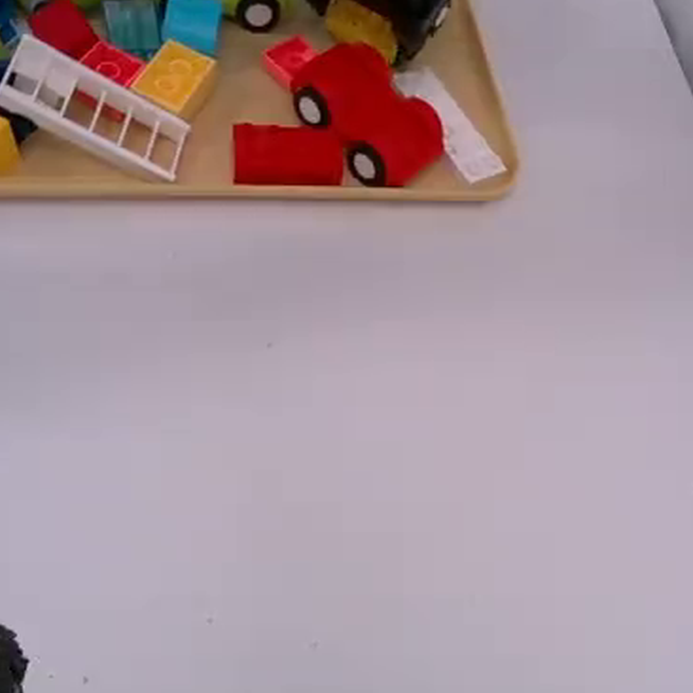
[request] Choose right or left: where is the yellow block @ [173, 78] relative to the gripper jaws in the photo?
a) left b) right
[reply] a) left
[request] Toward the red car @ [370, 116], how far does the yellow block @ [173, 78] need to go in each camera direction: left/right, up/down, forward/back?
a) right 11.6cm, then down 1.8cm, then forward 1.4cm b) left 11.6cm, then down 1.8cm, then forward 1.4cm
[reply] a) right 11.6cm, then down 1.8cm, then forward 1.4cm
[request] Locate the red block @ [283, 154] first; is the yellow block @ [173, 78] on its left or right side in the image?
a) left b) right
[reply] a) left
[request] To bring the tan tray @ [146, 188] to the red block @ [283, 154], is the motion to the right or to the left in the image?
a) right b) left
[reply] a) right
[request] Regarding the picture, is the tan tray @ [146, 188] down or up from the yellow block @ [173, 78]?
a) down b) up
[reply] a) down
